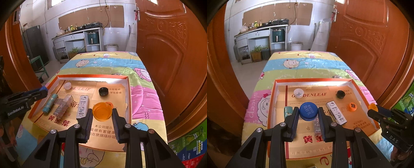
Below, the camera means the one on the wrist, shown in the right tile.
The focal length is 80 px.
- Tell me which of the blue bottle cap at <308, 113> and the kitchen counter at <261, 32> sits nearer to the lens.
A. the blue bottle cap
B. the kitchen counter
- A
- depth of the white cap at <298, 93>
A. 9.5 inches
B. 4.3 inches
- A
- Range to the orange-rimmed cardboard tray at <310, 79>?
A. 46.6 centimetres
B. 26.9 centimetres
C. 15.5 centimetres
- B
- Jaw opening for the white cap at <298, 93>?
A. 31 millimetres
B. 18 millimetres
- A
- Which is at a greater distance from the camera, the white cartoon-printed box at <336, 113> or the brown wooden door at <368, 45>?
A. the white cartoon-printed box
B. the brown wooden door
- B
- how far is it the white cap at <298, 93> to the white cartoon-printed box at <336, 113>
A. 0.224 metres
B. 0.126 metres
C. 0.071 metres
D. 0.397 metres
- B
